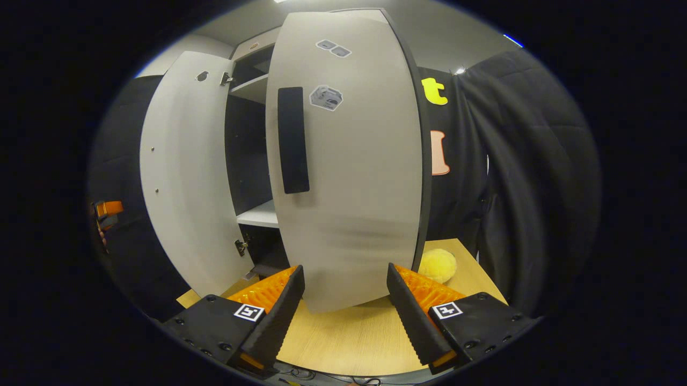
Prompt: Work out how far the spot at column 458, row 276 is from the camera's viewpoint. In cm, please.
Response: roughly 48.9 cm

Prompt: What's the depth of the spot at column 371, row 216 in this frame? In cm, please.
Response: roughly 27.6 cm

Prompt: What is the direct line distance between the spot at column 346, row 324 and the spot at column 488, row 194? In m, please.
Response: roughly 1.038 m

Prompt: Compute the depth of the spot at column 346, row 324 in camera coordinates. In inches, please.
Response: roughly 14.1 in

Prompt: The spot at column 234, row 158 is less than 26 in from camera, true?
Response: yes

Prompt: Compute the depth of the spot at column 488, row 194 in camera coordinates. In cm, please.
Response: roughly 76.1 cm

